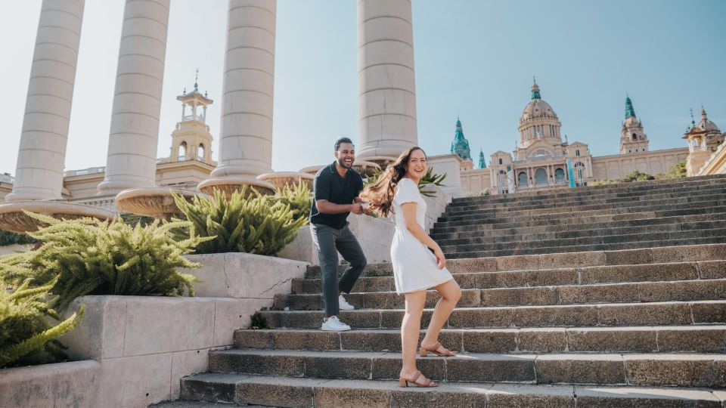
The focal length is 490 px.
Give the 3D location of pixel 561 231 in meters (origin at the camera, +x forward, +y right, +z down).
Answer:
(9.48, 3.85, 0.53)

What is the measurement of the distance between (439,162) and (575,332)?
37.4ft

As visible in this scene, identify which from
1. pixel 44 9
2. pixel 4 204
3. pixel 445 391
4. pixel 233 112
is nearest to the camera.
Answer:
pixel 445 391

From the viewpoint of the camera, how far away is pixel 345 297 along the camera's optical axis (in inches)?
240

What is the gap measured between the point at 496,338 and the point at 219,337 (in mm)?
2967

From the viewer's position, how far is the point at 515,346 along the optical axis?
4.49 metres

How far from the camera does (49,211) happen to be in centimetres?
998

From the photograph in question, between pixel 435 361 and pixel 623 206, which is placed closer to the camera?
pixel 435 361

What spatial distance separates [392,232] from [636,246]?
4.28 meters

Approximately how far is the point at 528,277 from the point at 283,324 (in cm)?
296

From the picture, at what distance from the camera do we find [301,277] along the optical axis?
7004 mm

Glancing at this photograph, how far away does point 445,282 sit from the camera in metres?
4.07

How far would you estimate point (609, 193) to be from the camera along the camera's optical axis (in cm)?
1216

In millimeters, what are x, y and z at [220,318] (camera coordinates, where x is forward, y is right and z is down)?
(5461, -1590, 1278)

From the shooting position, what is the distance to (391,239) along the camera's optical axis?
31.7ft

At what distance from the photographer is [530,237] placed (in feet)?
31.6

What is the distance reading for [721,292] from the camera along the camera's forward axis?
4742 millimetres

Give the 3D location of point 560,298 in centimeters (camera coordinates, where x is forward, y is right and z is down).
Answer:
(523, 211, 101)

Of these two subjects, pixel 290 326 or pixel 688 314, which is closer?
pixel 688 314

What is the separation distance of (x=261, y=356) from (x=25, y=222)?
844 cm

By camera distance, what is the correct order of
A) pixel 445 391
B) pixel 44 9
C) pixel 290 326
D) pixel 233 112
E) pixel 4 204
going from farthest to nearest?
1. pixel 44 9
2. pixel 233 112
3. pixel 4 204
4. pixel 290 326
5. pixel 445 391

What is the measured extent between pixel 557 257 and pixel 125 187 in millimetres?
15841
